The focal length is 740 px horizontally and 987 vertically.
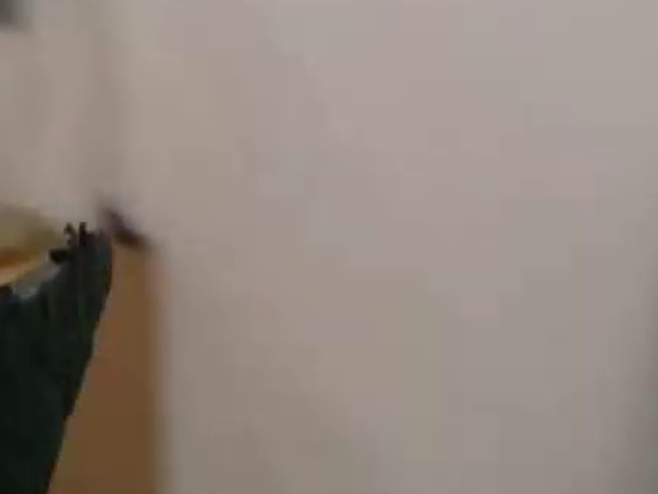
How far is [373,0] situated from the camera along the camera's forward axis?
1058mm

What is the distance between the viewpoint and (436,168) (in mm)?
1064

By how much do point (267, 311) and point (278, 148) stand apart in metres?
0.191

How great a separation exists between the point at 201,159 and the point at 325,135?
198 mm

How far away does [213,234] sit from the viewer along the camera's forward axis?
1150 millimetres

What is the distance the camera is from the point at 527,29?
3.333 ft

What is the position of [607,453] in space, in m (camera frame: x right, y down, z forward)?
(0.410, 0.229, 1.057)

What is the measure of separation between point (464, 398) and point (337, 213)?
11.11 inches

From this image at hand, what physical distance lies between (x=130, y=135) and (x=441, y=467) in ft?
2.033

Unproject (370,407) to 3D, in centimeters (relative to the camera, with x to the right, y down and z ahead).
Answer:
(6.5, 18.6, 112.5)

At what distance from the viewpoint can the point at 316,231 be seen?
1.114 meters

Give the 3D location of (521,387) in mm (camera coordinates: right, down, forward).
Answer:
(286, 157, 1073)

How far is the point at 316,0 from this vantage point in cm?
107.6

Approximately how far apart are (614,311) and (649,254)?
0.253ft

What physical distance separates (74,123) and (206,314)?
31.0cm

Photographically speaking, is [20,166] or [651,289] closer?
[651,289]

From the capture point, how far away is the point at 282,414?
1157mm

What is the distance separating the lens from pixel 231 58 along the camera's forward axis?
1.112 metres

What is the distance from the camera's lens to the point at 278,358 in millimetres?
1149
